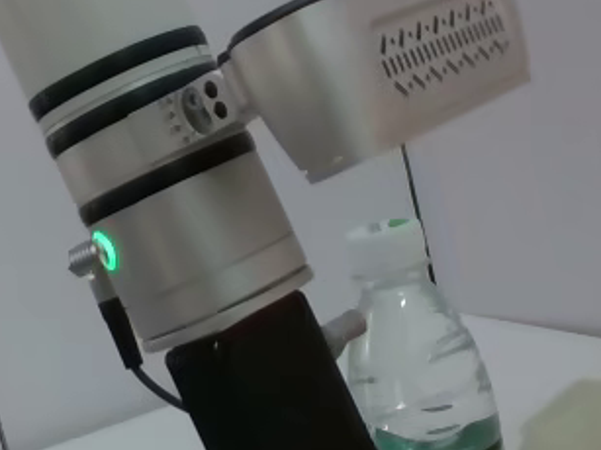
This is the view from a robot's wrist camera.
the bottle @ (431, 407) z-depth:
48.4 cm.
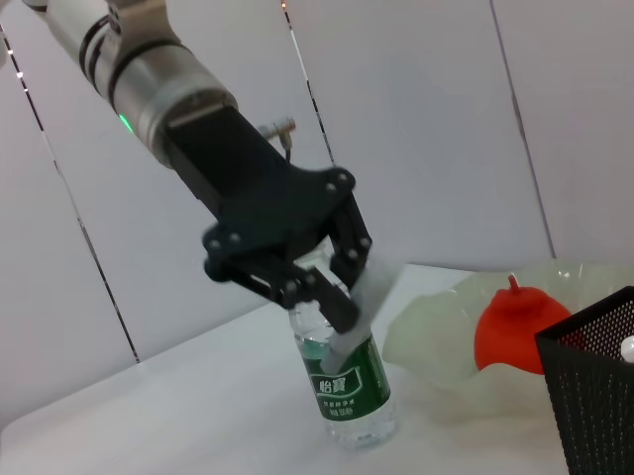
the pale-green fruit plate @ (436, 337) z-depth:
55.5 cm.
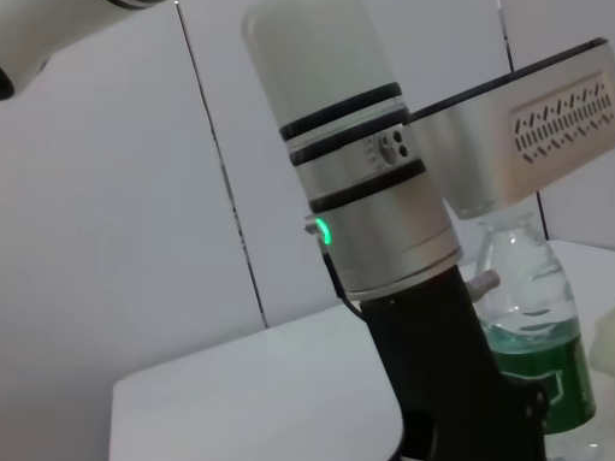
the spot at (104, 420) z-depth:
88.9 cm.
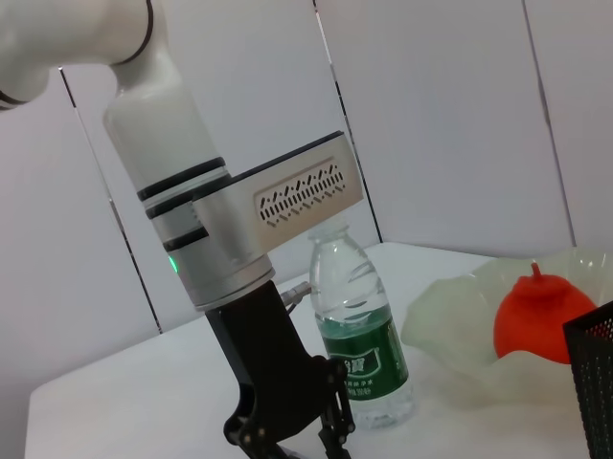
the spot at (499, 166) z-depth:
71.9 cm.
